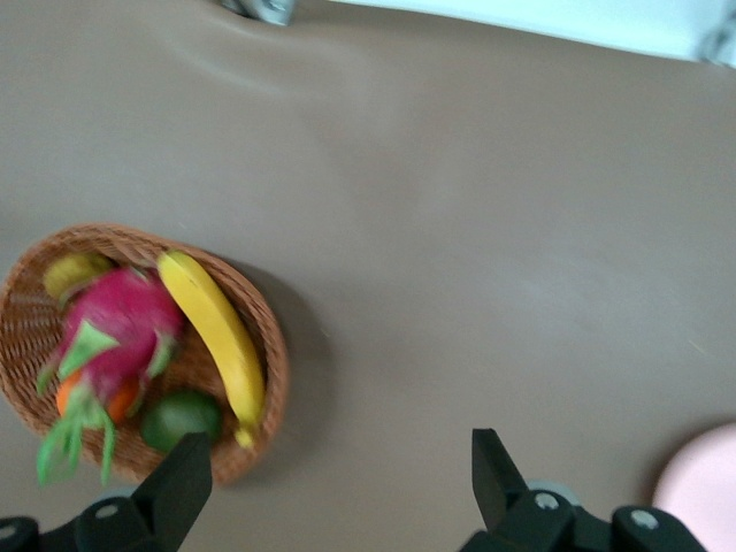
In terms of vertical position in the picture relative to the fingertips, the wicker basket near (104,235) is further up.
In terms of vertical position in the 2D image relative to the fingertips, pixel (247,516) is further down.
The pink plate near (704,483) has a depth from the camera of 41.3 cm.
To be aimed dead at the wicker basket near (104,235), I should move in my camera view up.
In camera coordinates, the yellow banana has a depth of 43.5 cm.
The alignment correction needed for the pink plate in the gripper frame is 32.5 cm to the right and 16.1 cm down.
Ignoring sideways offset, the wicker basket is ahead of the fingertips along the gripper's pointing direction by 31.7 cm.
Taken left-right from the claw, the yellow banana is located 14.0 cm to the left.
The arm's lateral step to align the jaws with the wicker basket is 26.9 cm to the left.
